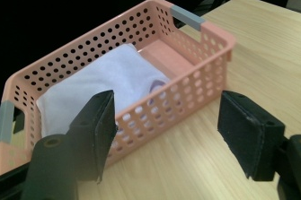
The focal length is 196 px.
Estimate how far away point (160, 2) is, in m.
0.34
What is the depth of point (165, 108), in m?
0.23
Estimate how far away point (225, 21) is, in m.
0.38
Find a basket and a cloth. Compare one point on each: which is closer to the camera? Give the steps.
Basket: at (192, 75), depth ≈ 21.0 cm
Cloth: at (108, 75), depth ≈ 31.9 cm
Depths: 21.0 < 31.9
Closer: basket
